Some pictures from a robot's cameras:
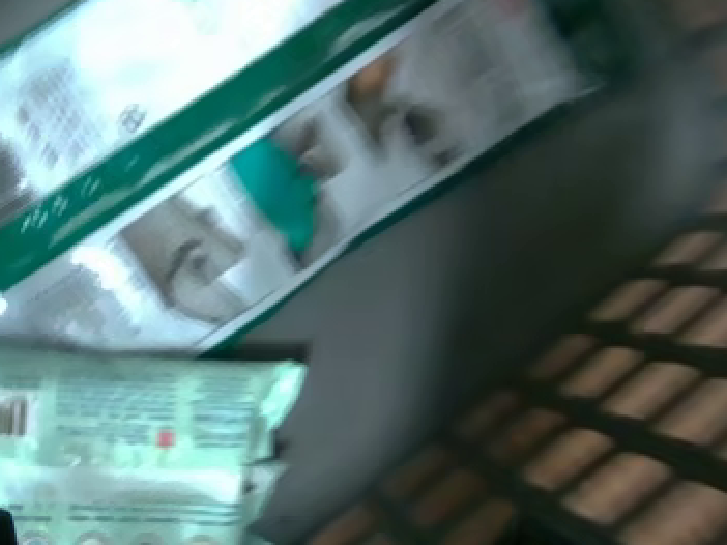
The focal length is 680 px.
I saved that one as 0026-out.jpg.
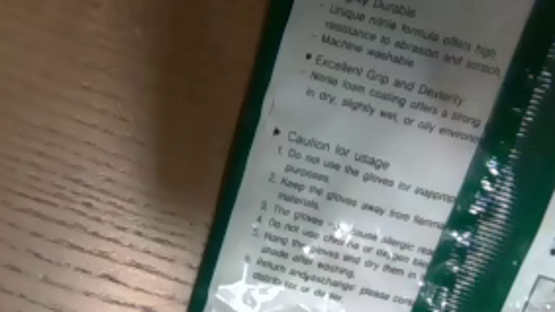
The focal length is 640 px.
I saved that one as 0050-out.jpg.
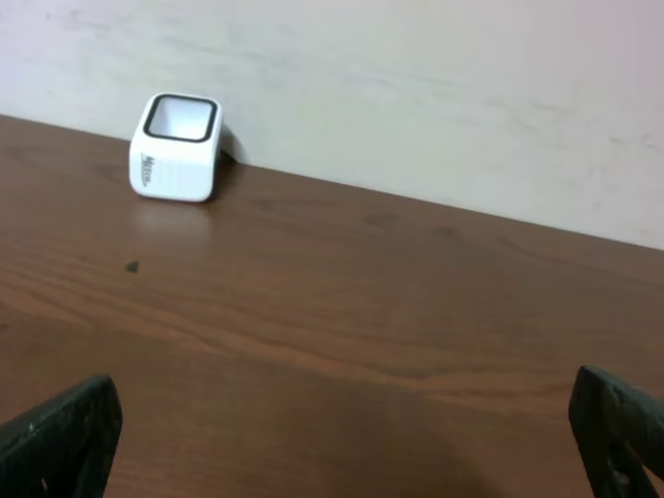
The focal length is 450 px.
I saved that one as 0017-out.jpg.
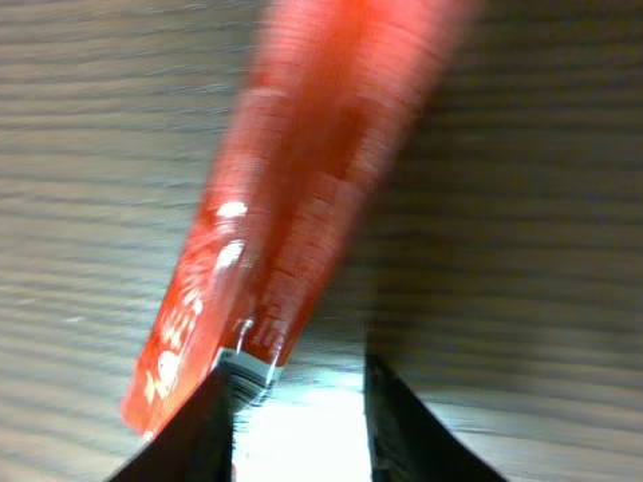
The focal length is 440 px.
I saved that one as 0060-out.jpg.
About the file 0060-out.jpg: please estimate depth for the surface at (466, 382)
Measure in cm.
9.4
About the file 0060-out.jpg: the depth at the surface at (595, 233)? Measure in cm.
8.4
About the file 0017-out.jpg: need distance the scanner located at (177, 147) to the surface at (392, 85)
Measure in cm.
25.7
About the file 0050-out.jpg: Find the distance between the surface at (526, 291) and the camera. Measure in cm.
15.5
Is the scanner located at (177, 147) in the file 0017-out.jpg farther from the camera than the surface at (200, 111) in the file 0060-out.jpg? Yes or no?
Yes.
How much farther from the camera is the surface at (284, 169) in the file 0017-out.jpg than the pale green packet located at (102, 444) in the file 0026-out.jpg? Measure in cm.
37.7
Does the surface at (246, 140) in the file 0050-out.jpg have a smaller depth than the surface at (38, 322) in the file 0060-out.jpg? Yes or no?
No.
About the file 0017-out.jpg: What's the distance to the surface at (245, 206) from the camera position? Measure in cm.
50.8
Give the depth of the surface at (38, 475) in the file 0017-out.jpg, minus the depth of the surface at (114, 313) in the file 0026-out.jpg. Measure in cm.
-17.0
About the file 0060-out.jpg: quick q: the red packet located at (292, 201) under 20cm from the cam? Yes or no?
Yes.
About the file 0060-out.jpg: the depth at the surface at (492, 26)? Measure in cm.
7.7
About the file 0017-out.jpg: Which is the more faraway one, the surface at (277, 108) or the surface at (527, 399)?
surface at (277, 108)
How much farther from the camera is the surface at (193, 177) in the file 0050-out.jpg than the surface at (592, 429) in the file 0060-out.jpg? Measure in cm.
7.0
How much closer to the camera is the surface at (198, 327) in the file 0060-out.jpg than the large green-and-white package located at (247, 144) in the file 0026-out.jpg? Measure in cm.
17.0
